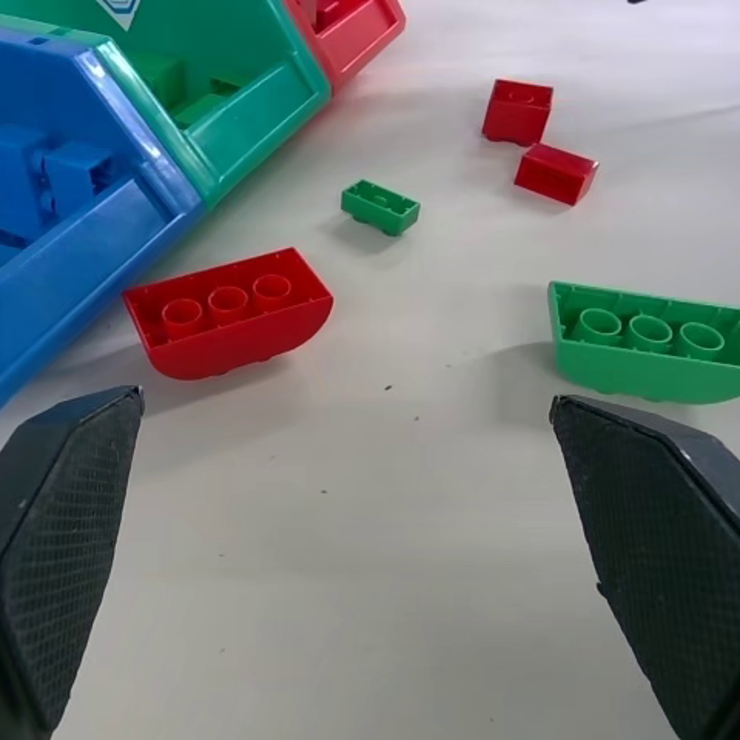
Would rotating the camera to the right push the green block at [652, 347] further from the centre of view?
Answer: no
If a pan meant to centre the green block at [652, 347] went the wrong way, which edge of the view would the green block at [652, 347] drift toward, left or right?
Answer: right
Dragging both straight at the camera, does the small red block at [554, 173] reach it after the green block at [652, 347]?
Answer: yes
